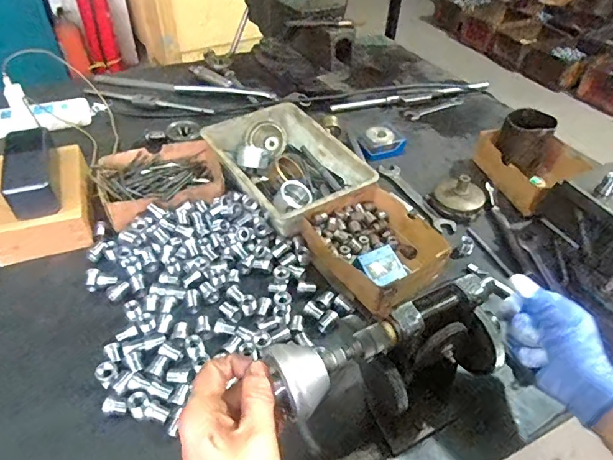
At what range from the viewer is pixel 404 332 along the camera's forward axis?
0.337m

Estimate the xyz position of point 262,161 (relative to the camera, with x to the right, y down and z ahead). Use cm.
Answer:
(-6.8, -10.4, 68.4)

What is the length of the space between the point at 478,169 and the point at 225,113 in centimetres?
48.3

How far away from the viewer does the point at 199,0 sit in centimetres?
198.3

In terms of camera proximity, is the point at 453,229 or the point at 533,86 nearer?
the point at 453,229

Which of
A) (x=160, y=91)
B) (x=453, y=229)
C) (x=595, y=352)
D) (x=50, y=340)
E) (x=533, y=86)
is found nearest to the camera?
(x=595, y=352)

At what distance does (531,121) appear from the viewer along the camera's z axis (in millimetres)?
752

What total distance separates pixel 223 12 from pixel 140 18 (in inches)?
16.48

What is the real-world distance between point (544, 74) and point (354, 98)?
2.112 meters

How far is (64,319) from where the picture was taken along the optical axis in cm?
53.8

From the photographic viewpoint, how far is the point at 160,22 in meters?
2.055

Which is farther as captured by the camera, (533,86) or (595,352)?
(533,86)

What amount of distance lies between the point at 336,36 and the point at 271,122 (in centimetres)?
28.0

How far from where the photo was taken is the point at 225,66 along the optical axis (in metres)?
0.993

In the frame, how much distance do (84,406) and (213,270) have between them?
20.6 centimetres

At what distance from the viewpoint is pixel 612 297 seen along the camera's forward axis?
558 mm

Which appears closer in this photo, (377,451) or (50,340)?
(377,451)

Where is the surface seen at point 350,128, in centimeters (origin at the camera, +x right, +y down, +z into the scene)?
(8.4, -19.5, 85.9)

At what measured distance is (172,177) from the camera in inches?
27.19

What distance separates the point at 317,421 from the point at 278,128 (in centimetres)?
47.3

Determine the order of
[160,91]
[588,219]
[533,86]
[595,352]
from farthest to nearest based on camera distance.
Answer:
[533,86], [160,91], [588,219], [595,352]

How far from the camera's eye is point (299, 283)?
563mm

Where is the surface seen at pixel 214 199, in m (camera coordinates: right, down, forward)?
(-0.132, -0.043, 0.645)
